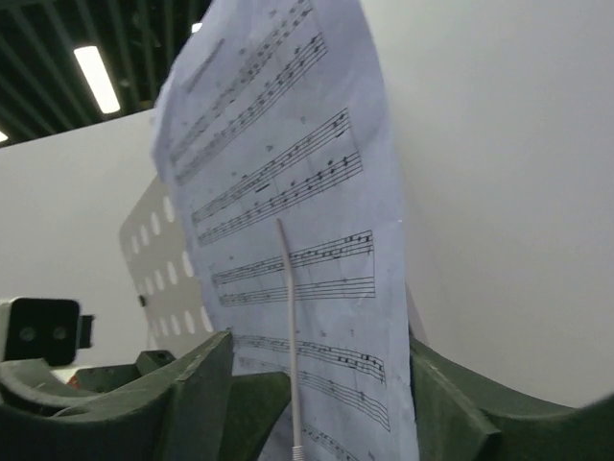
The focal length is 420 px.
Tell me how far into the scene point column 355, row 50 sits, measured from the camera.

Roughly 12.2 cm

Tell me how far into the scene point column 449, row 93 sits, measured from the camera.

Roughly 64.9 cm

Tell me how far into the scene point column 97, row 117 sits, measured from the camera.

Roughly 331.0 cm

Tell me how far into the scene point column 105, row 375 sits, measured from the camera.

Roughly 25.1 cm

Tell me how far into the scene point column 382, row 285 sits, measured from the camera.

Roughly 12.7 cm

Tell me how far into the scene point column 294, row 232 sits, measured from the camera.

Roughly 17.3 cm

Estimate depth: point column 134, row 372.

Roughly 26.5 cm

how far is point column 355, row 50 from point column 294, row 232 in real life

Roughly 7.6 cm

